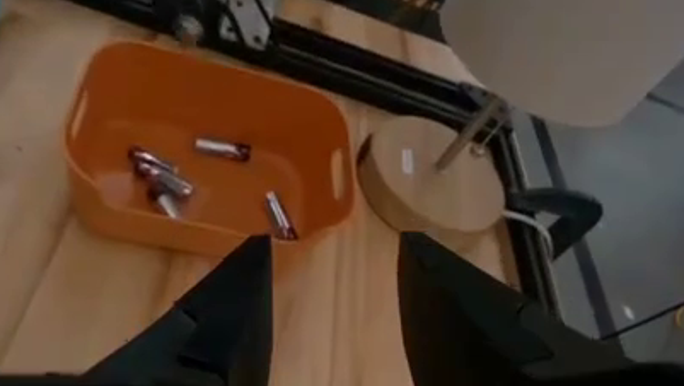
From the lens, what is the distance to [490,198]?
54.0 centimetres

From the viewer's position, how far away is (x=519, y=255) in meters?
0.549

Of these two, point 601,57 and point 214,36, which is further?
point 214,36

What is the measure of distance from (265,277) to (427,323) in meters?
0.025

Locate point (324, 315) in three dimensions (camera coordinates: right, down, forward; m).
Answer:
(-0.014, 0.091, 0.425)

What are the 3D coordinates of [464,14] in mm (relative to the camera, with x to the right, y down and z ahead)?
(85, -125, 395)

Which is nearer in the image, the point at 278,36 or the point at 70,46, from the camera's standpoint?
the point at 70,46

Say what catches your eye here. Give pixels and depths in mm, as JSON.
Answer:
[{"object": "orange tray", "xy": [205, 166], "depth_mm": 459}]

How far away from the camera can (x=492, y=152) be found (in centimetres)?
63.1

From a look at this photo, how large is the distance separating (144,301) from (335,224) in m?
0.141

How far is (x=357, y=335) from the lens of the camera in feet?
1.397

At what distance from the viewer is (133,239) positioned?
37.9cm

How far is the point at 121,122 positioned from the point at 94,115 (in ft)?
0.110

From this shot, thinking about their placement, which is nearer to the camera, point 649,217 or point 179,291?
point 179,291

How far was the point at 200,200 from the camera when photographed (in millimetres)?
436

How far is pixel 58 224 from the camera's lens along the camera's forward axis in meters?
0.374

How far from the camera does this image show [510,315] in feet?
0.242

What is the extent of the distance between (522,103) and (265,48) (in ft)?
0.936
